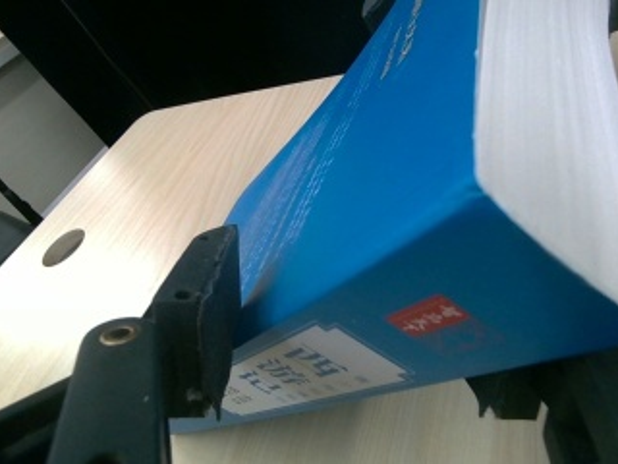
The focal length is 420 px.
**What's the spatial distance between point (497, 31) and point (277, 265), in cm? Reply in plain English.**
Straight-line distance, point (497, 31) to point (277, 265): 6.5 cm.

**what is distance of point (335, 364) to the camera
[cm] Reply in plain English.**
From where the picture was taken, point (335, 364) is about 8.8 cm away.

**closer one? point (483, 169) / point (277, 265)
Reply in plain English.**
Looking at point (483, 169) and point (277, 265), the camera sits closer to point (483, 169).

